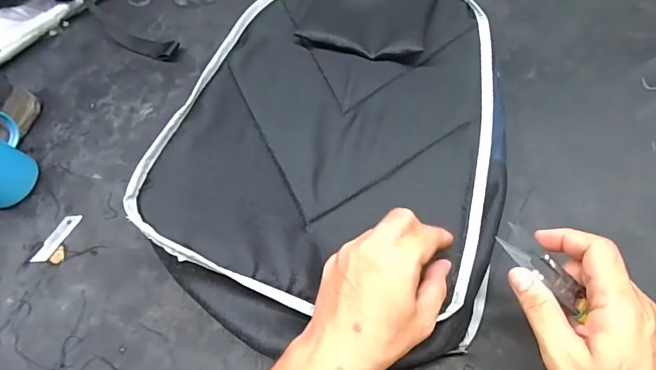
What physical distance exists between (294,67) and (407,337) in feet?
1.040

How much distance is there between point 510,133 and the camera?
46.5 cm

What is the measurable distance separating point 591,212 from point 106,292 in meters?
0.511

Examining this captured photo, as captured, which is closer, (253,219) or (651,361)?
(651,361)

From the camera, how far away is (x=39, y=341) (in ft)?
1.369

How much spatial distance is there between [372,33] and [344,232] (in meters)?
0.235

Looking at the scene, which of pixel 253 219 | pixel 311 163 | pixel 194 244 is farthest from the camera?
pixel 311 163

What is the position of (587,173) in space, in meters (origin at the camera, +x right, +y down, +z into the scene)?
(0.288, -0.012, 0.431)

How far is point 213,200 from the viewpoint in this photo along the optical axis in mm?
368

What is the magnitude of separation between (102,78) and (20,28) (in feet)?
0.470

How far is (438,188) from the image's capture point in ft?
1.268

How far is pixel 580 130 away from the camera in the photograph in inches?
17.87

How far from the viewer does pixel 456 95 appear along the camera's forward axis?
431mm

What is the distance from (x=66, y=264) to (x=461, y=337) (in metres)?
0.413

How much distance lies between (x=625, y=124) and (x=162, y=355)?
21.86 inches

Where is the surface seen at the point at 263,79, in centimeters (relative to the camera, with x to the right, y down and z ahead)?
(-7.0, -11.6, 45.3)

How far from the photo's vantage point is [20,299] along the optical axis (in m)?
0.440

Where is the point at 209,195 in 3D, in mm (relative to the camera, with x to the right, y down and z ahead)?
(-105, 10, 369)

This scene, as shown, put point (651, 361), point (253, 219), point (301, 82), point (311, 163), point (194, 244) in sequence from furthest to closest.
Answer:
point (301, 82) → point (311, 163) → point (253, 219) → point (194, 244) → point (651, 361)

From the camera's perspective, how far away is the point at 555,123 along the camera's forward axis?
1.521ft

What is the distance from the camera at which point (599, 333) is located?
24.3 centimetres

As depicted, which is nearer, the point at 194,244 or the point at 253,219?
the point at 194,244

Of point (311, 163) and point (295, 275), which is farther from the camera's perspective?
point (311, 163)
